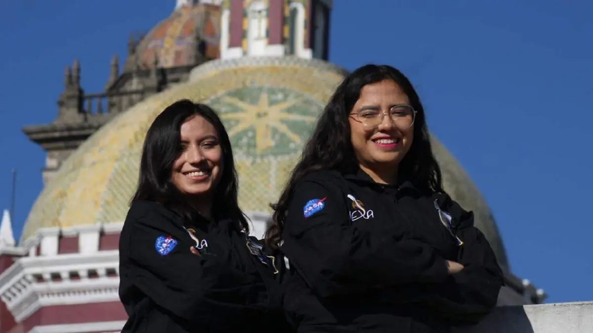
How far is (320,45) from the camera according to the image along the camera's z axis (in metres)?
35.1

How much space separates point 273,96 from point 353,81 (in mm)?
25555

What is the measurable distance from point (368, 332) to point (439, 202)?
0.67 m

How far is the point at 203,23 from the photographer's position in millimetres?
51375

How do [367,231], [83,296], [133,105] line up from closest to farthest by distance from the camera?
[367,231] → [83,296] → [133,105]

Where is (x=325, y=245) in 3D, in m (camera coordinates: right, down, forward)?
(0.10, 0.27, 6.33)

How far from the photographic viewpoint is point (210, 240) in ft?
22.4

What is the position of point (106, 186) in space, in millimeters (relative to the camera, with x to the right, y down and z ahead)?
(-3203, 342, 31109)

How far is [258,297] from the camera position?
6.73 meters

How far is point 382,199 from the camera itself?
6.60 metres

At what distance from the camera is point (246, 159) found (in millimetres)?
30922

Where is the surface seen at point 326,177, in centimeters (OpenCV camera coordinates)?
(11, 4, 662)

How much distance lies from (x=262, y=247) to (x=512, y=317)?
3.30 feet

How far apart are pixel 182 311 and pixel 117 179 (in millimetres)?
24739

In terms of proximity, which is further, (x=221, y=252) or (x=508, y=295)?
(x=508, y=295)

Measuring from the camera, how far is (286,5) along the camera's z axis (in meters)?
34.2

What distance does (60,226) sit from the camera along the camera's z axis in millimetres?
30906

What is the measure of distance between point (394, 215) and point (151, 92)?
40429 mm

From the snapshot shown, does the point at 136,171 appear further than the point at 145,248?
Yes

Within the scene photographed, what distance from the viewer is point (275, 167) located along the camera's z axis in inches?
1205

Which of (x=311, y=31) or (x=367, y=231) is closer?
(x=367, y=231)

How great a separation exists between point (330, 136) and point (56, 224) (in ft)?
80.6

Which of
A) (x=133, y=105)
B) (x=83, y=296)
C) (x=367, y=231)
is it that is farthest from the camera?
(x=133, y=105)
